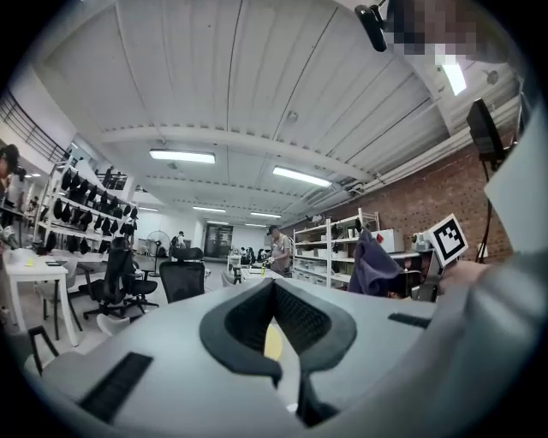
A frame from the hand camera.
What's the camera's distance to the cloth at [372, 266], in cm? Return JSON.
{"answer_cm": 18.3}
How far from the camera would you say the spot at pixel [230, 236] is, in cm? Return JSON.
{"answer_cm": 544.0}
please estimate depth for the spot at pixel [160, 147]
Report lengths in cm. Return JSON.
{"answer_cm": 186.8}
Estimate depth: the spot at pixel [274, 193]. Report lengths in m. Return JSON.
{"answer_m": 3.952}
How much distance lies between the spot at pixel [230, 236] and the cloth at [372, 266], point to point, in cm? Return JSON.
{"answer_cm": 567.0}
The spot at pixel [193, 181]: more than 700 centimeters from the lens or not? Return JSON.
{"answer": false}
